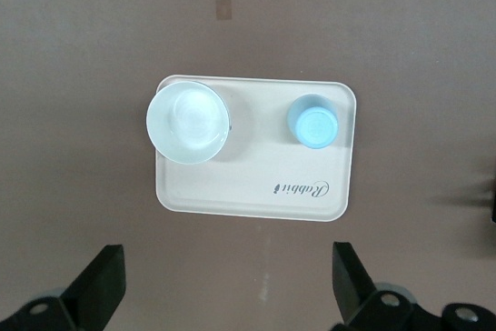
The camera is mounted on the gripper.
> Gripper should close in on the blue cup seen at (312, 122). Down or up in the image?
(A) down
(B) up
B
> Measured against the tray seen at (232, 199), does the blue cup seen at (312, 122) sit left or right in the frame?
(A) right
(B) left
A
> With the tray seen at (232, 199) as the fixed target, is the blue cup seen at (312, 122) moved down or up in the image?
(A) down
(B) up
A
